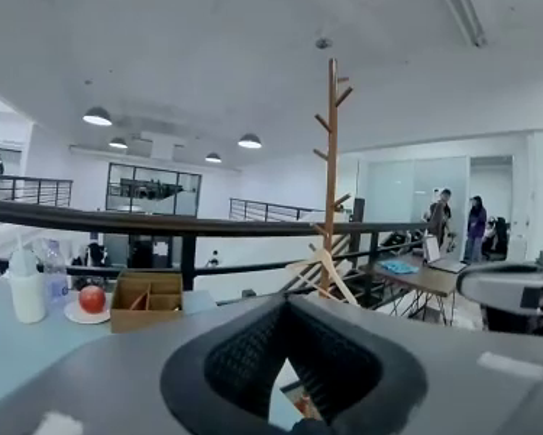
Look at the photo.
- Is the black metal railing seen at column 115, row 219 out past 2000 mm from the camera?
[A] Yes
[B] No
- [B]
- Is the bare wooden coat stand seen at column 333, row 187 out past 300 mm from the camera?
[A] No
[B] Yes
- [B]
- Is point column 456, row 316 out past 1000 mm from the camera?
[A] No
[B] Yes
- [B]
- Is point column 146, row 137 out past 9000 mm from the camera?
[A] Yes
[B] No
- [B]
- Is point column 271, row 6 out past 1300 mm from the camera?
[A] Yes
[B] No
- [A]
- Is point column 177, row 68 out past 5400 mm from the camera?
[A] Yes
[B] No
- [B]
